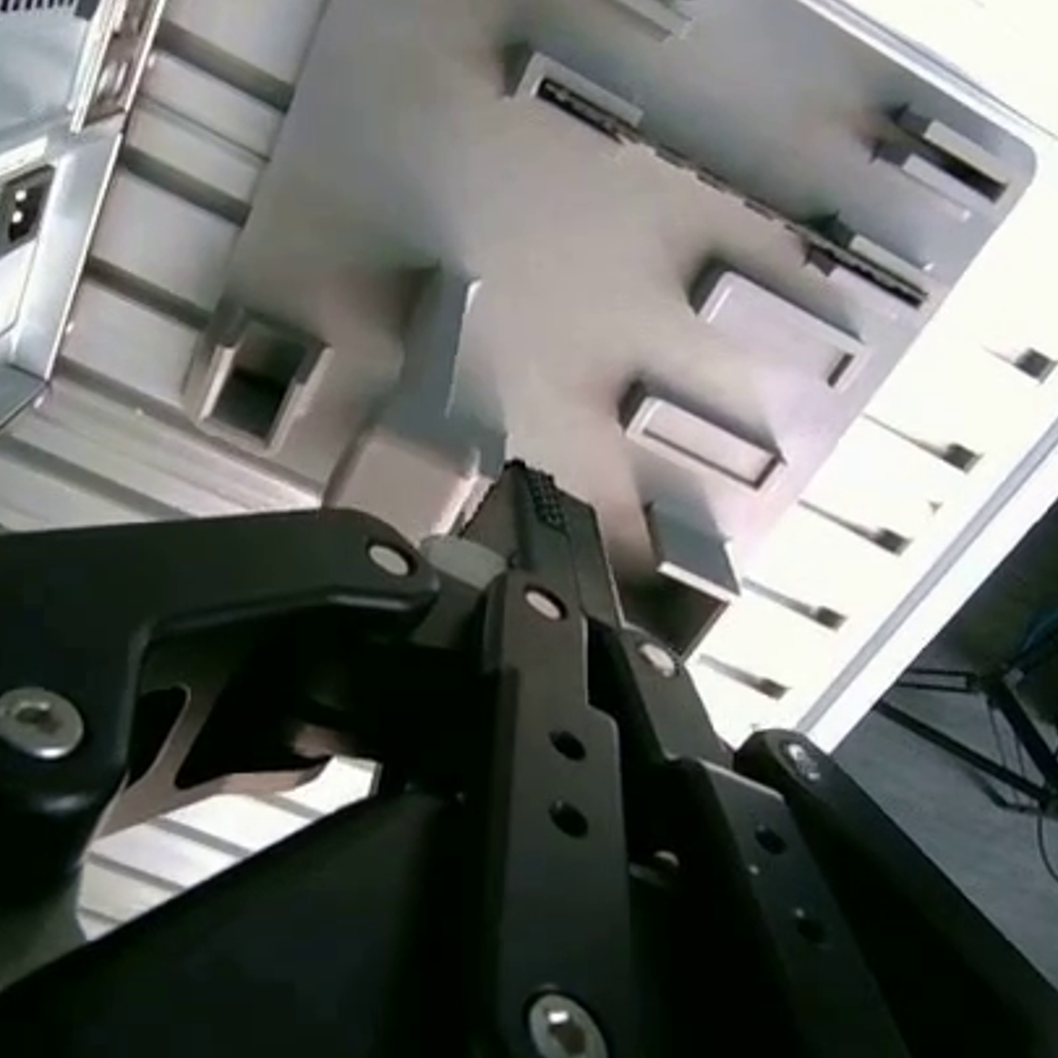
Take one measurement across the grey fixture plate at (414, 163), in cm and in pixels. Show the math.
Real span ≈ 21.6 cm
Edges: (284, 135), (892, 364)
Apparent span = √((892 − 284)² + (364 − 135)²) = 650 px
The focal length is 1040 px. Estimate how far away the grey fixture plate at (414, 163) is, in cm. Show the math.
Depth = focal length × real span ÷ apparent span = 1040 × 21.6 ÷ 650 = 34.6 cm
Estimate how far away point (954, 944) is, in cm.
9.8
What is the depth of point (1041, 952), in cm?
168.2
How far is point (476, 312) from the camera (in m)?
0.351
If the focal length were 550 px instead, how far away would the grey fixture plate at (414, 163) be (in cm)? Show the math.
Depth = focal length × real span ÷ apparent span = 550 × 21.6 ÷ 650 = 18.3 cm
